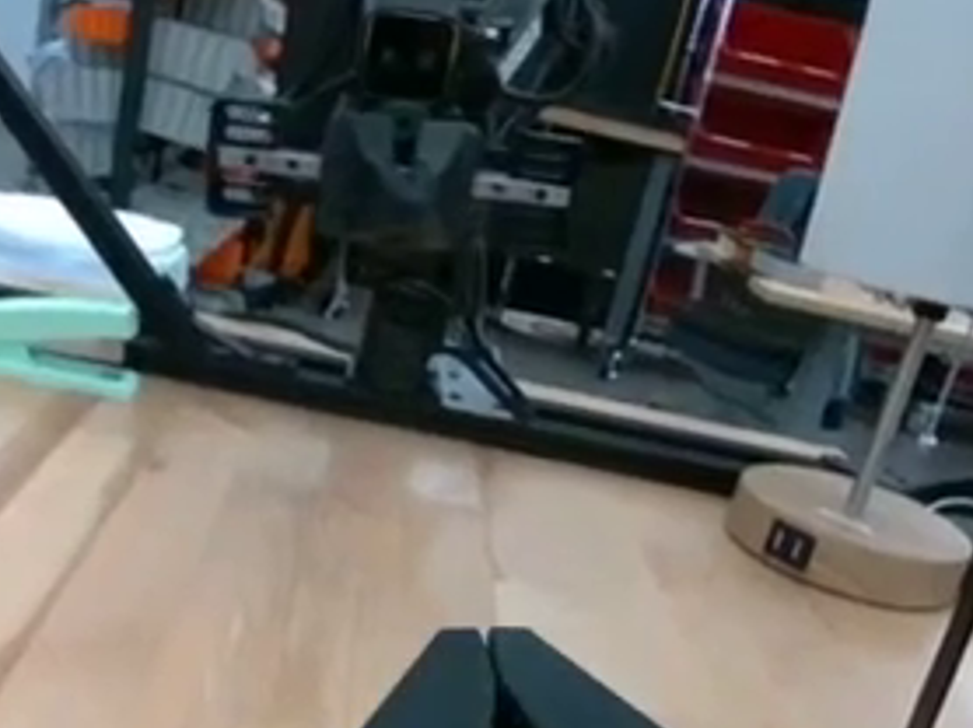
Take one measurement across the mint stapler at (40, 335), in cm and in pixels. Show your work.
True size: about 5.0 cm
Edge pixels: (35, 382), (44, 298)
Size in pixels = sqrt((44 - 35)^2 + (382 - 298)^2) = 84 px
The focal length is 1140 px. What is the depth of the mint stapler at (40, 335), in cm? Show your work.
Depth = focal length * true size / size in pixels = 1140 * 5.0 / 84 = 67.9 cm
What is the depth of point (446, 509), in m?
0.636
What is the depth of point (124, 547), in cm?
51.1
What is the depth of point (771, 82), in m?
3.763
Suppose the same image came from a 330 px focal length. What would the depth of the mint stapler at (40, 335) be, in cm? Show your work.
Depth = focal length * true size / size in pixels = 330 * 5.0 / 84 = 19.6 cm
